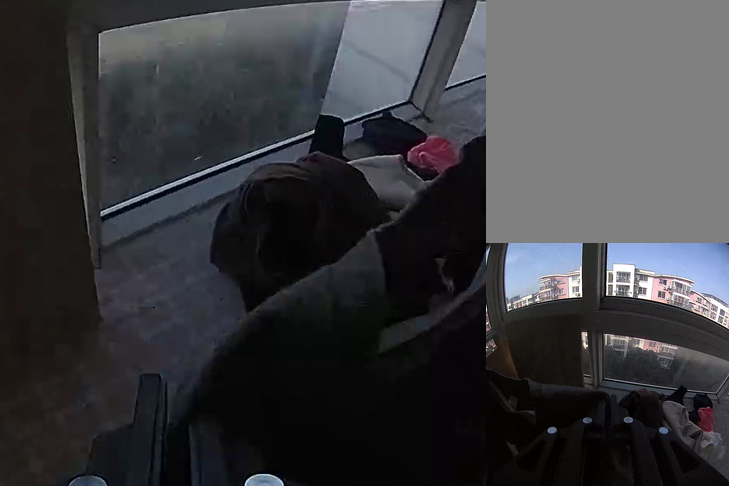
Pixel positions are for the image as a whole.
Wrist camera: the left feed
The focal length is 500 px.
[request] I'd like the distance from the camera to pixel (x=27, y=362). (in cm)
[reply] 45.6 centimeters.
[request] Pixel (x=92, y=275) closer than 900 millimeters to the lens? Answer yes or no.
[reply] Yes.
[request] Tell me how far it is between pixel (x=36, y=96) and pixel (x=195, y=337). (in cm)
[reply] 29.4 centimeters.
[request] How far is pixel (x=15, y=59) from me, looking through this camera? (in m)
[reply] 0.304 meters.
